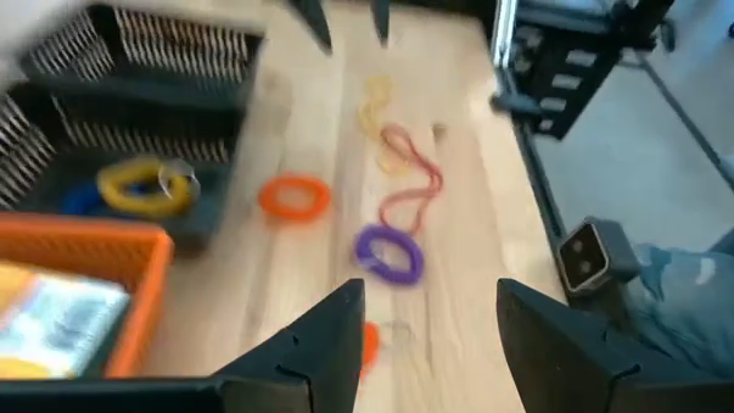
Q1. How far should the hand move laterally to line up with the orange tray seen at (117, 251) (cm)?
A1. 15.9 to the left

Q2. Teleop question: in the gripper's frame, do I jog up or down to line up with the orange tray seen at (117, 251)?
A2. down

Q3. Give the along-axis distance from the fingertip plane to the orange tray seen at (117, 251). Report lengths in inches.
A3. 3.8

